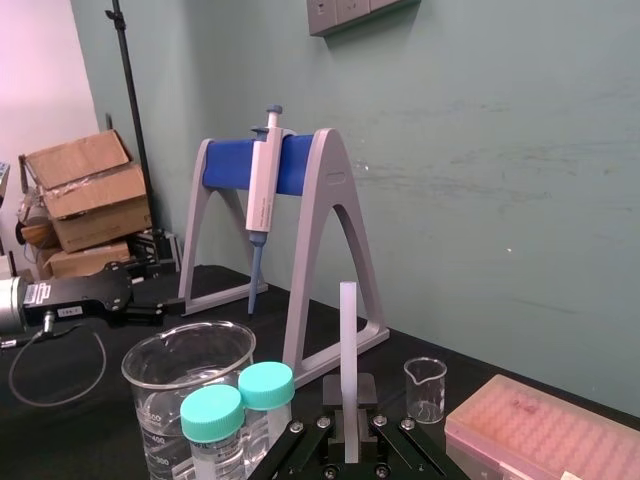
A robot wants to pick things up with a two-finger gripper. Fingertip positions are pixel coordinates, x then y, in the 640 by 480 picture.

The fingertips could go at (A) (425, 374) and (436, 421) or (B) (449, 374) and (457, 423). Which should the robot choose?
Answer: A

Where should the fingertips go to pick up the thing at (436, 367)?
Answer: [[393, 392], [457, 398]]

